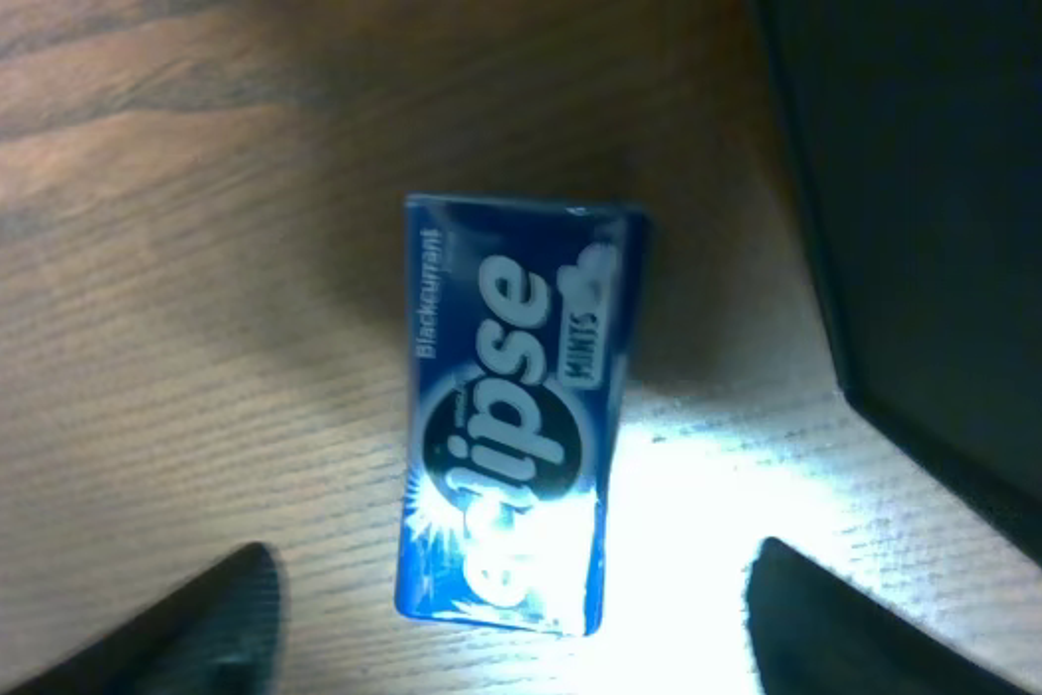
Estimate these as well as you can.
A grasp on the blue Eclipse gum box requires a jaw opening of about 3.3 cm.
The blue Eclipse gum box appears at a camera distance of 9.9 cm.
